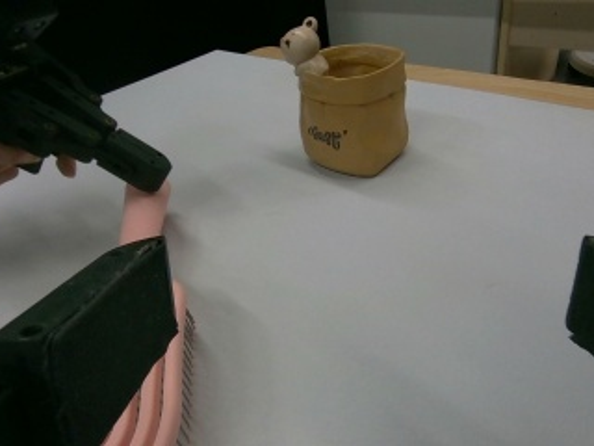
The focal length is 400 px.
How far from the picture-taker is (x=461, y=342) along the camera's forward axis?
179mm

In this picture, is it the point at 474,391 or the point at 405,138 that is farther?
the point at 405,138

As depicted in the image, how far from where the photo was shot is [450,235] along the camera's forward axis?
0.773ft

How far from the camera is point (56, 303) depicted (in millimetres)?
65

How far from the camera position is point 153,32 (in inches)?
53.77

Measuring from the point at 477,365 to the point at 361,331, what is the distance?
0.055m

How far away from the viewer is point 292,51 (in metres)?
0.274

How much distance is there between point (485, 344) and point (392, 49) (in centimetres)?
21.4

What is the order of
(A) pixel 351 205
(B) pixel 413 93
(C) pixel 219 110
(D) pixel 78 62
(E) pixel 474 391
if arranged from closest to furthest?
1. (E) pixel 474 391
2. (A) pixel 351 205
3. (B) pixel 413 93
4. (C) pixel 219 110
5. (D) pixel 78 62

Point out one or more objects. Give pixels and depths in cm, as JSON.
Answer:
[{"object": "hairbrush", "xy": [145, 212], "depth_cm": 26.8}]

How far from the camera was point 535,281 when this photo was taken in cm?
19.6

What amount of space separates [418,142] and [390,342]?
0.196 metres

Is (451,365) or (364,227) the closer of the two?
(451,365)

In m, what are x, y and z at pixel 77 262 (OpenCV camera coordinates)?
(-0.151, 0.027, 0.292)

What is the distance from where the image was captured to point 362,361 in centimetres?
18.3

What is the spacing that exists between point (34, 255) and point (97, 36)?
1181mm

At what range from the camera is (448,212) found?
251 mm

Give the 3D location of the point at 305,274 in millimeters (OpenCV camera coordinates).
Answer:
(5, 30, 235)
